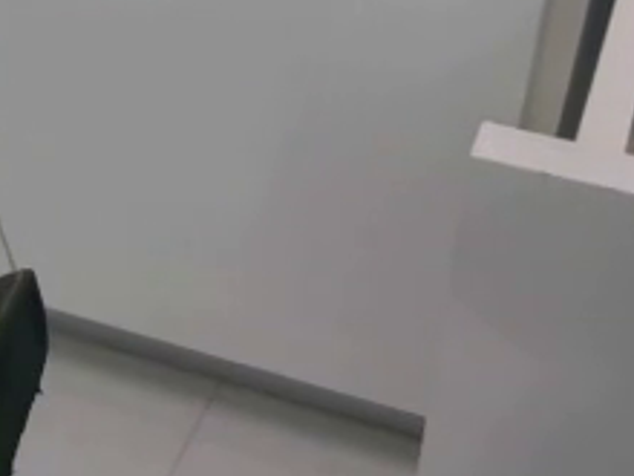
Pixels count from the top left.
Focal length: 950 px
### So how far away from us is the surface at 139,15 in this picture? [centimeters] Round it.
around 57 cm

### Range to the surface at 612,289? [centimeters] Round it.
around 30 cm

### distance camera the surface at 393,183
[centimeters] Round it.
around 58 cm

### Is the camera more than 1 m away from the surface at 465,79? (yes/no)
no

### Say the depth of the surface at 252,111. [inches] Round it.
around 23 in

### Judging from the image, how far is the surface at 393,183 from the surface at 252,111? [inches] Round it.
around 4 in

